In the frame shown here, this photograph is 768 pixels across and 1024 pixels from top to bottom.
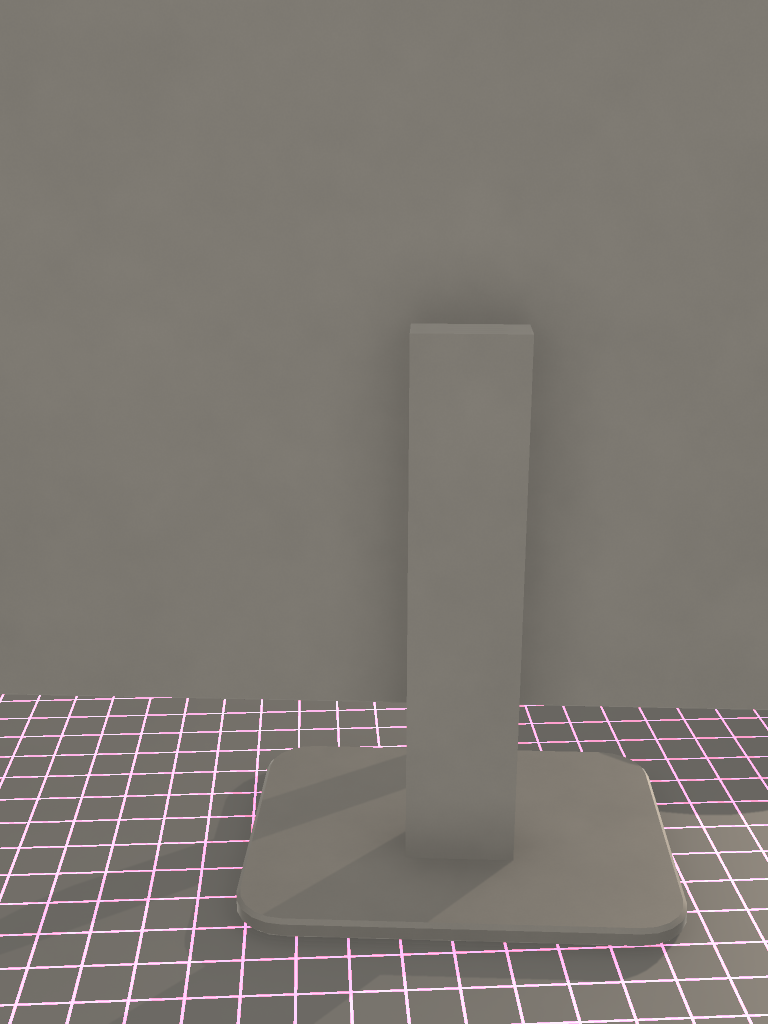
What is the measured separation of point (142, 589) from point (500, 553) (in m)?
0.182

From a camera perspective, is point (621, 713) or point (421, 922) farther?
point (621, 713)

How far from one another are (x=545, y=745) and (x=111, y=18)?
0.477 m

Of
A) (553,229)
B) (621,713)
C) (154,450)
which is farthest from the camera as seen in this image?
(621,713)

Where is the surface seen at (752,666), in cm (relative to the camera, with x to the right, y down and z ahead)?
(18.5, 7.7, 63.5)

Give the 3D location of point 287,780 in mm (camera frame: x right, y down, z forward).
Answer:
(-55, 153, 720)

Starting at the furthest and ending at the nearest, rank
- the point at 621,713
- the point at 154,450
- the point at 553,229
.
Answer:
the point at 621,713 → the point at 154,450 → the point at 553,229

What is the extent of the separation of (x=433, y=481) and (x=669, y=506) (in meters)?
0.118

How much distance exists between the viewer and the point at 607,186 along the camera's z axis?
0.564m

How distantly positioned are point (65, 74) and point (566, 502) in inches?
11.85

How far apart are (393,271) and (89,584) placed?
21.8 centimetres

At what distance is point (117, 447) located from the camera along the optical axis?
0.613 m

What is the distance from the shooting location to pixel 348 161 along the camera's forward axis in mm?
566

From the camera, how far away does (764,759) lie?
0.763 metres

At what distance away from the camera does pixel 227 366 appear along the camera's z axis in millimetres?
598

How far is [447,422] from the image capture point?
1.885ft

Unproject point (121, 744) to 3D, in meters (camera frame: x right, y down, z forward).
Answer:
(-0.161, 0.143, 0.780)

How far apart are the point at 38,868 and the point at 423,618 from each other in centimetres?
24.4

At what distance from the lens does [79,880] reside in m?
0.646

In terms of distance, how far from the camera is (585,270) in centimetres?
57.7

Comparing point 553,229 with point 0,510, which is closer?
point 553,229

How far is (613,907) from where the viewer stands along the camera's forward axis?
1.998ft
